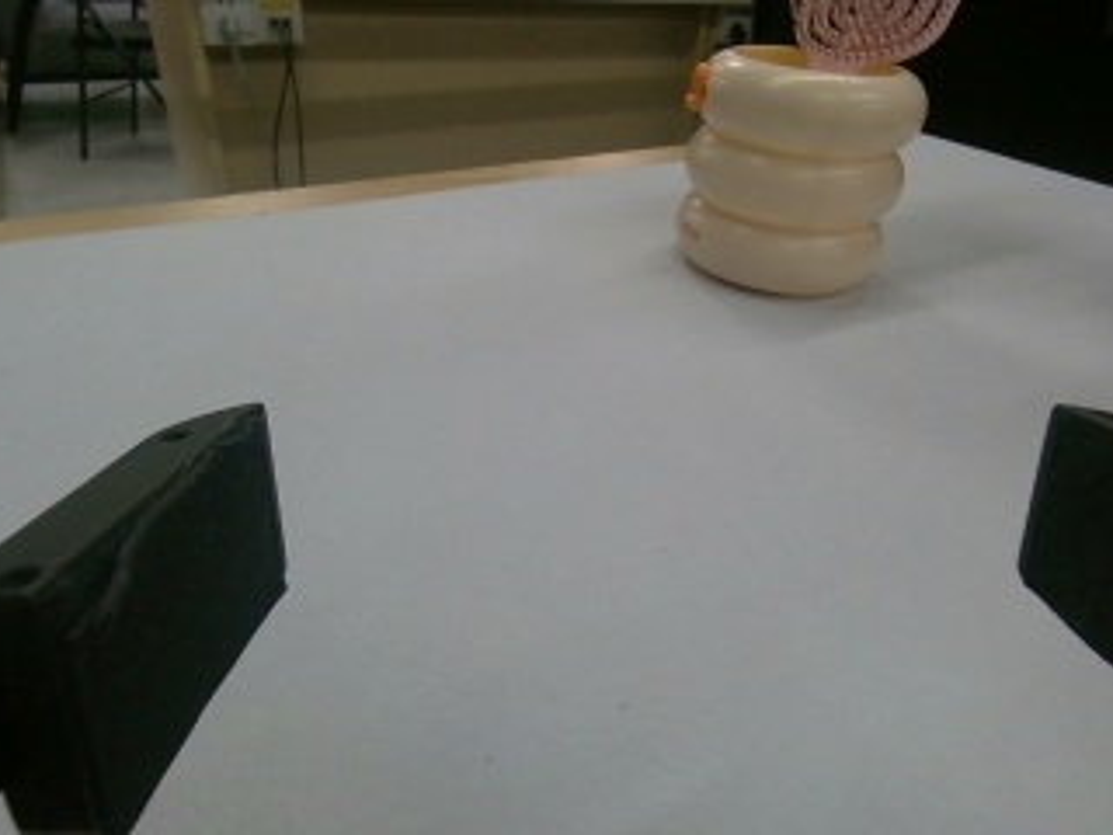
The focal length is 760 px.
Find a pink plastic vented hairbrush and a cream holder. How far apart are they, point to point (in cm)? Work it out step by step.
Pink plastic vented hairbrush: pixel (853, 33), depth ≈ 32.2 cm
Cream holder: pixel (808, 130), depth ≈ 31.7 cm
Gap in the image plane ≈ 4.9 cm
Depth gap = 32.2 - 31.7 = 0.5 cm
Straight-line distance = √(gap in the image plane² + depth gap²) = √(4.9² + 0.5²) = 4.9 cm
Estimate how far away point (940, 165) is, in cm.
59.7
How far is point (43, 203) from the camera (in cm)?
223.6
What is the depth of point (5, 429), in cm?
23.8
